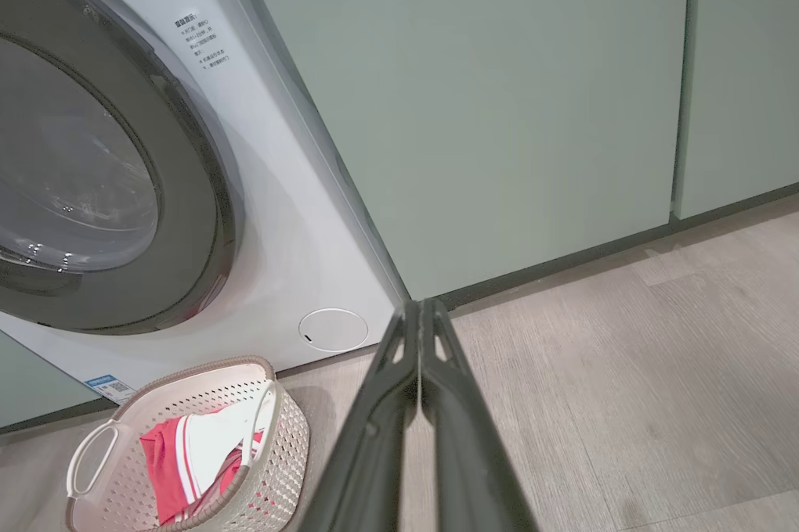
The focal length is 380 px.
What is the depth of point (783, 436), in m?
0.418
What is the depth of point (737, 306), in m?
0.554
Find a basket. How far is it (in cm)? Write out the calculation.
Position in the image: (113, 507)
Edges: (80, 444), (308, 444)
Apparent span = 308 - 80 = 228 px
Real span ~ 33.6 cm
Distance from the camera = focal length * real span / apparent span = 380 * 33.6 / 228 = 56.0 cm
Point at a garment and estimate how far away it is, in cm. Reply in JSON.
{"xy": [193, 444], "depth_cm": 56.4}
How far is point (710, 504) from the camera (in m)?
0.399
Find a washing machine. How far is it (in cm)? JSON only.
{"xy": [144, 225], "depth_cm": 52.2}
